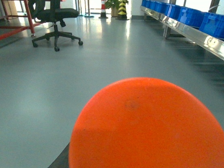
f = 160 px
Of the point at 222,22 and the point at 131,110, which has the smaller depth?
point at 131,110
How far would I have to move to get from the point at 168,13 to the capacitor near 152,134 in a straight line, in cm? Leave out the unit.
241.0
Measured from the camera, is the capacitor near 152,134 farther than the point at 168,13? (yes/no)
No.
